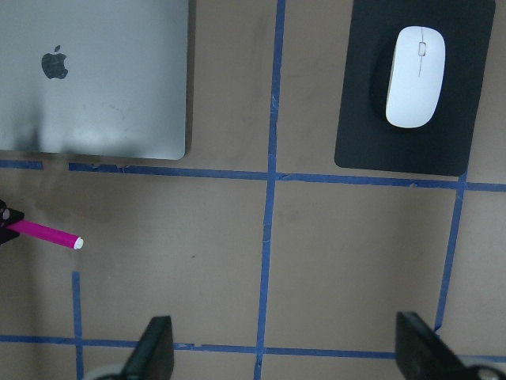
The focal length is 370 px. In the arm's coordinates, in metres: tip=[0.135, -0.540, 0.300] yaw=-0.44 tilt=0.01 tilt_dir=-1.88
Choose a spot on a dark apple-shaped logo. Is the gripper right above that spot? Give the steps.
Dark apple-shaped logo: at (53, 65)
Spot straight below the gripper: (264, 206)
Gap right in the image ≈ -0.242 m
Gap up in the image ≈ 0.173 m
Image right, in the arm's axes = (cos(yaw), sin(yaw)) = (cos(-0.44), sin(-0.44)) = (0.905, -0.426)
Image up, in the arm's axes = (-sin(yaw), cos(yaw)) = (0.426, 0.905)
Move = gap right × image right + gap up × image up = -0.242 × (0.905, -0.426) + 0.173 × (0.426, 0.905) = (-0.145, 0.260) m
Target = tip + move = (0.135, -0.540) + (-0.145, 0.260) = (-0.010, -0.280) m
Length of the move = √((-0.145)² + 0.260²) = 0.298 m
Lined up (within 0.02 m)? 0.298 ≥ 0.02, so no
